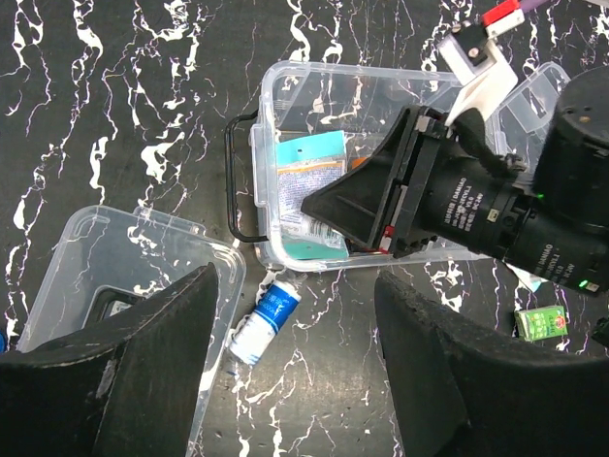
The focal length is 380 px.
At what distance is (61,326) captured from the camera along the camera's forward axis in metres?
0.339

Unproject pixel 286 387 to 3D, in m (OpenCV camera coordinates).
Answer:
(-0.018, 0.162, 0.385)

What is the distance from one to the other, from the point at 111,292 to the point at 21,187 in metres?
0.131

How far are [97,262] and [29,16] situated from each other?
0.822 feet

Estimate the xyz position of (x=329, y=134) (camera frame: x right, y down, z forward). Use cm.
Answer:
(2.2, -8.4, 34.3)

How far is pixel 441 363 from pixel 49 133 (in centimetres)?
40.7

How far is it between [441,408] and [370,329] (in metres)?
0.347

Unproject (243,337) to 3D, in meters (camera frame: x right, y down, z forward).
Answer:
(-0.056, 0.101, 0.351)

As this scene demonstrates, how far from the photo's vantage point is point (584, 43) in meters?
0.554

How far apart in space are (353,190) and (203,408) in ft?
0.830

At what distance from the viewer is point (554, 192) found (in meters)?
0.182

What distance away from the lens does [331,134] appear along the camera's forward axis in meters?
0.343

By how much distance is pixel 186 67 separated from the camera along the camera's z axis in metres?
0.399

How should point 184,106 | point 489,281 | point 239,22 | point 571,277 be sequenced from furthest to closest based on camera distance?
1. point 489,281
2. point 239,22
3. point 184,106
4. point 571,277

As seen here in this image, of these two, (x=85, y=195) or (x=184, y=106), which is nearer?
(x=85, y=195)

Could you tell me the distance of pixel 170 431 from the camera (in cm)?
9.8

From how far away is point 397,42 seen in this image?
47.1 centimetres

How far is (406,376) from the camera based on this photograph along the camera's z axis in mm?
105

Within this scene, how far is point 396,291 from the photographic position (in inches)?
4.65

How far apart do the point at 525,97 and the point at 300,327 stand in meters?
0.417

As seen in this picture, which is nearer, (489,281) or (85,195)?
(85,195)

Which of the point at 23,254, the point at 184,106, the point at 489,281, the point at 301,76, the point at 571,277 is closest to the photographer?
the point at 571,277

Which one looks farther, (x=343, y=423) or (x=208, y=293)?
(x=343, y=423)
